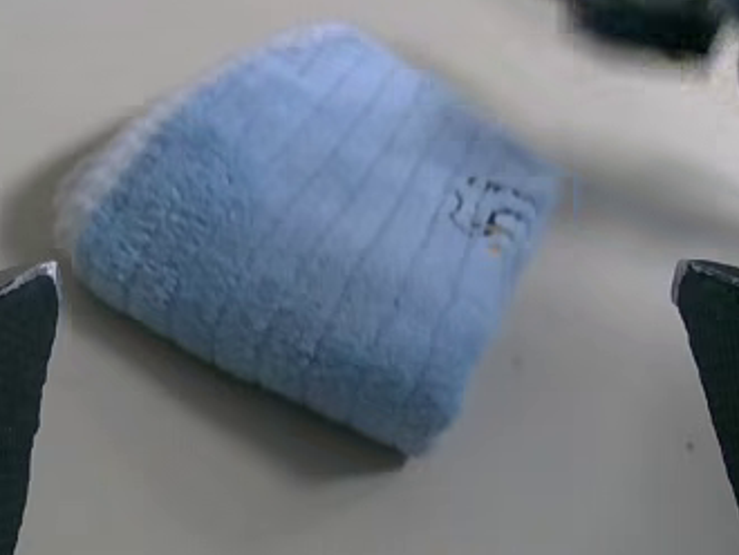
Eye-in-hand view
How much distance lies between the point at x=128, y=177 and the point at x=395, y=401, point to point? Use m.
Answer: Roughly 0.088m.
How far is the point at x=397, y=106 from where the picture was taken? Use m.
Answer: Roughly 0.305m.
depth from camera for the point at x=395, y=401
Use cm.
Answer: Depth: 21.5cm.
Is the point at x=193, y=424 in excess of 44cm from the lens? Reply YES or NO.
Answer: NO
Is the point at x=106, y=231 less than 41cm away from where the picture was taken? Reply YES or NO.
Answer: YES
